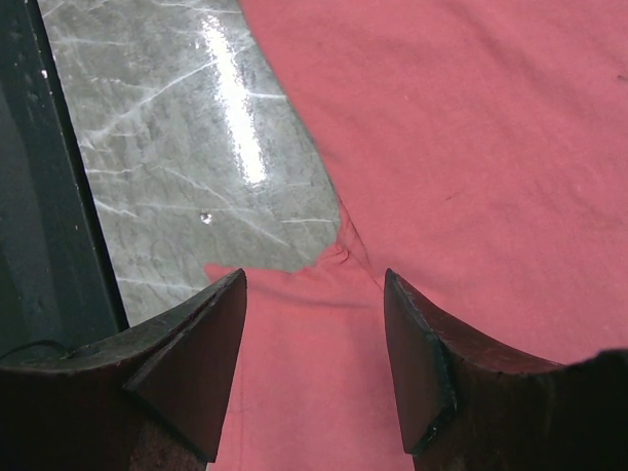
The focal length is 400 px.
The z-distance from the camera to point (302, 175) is 0.25 m.
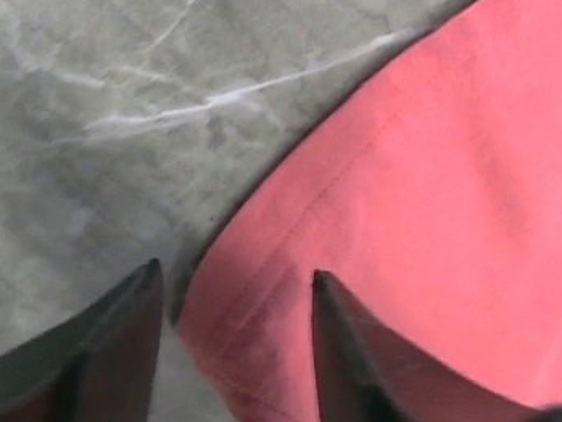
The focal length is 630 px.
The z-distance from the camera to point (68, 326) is 0.10 m.
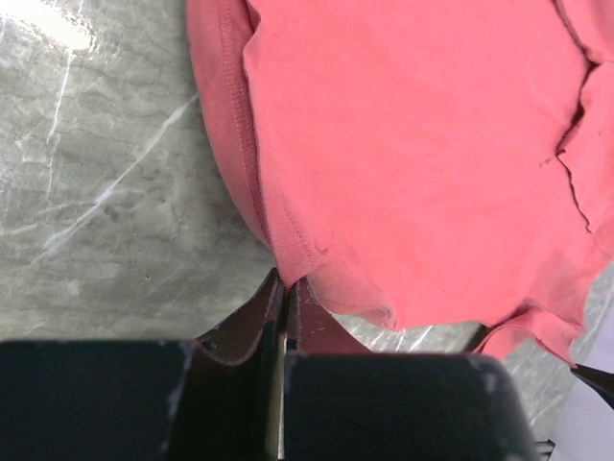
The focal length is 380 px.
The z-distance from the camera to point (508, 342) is 0.42 m.
